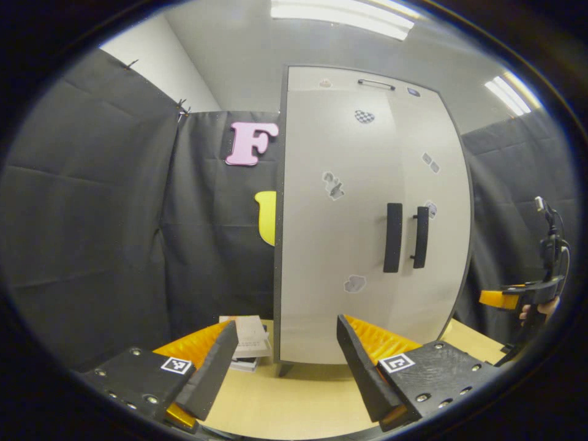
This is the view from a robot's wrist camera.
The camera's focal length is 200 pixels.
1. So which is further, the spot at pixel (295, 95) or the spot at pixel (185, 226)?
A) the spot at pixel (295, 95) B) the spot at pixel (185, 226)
B) the spot at pixel (185, 226)
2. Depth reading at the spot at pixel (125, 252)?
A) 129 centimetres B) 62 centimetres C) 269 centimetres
B) 62 centimetres
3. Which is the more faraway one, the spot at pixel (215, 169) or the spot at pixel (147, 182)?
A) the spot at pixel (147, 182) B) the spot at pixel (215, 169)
B) the spot at pixel (215, 169)
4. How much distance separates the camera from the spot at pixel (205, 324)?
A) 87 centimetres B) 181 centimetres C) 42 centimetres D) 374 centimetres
A) 87 centimetres
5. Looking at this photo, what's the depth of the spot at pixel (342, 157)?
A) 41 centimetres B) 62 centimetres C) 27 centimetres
A) 41 centimetres
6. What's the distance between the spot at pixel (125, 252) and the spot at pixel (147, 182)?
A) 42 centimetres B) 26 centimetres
A) 42 centimetres
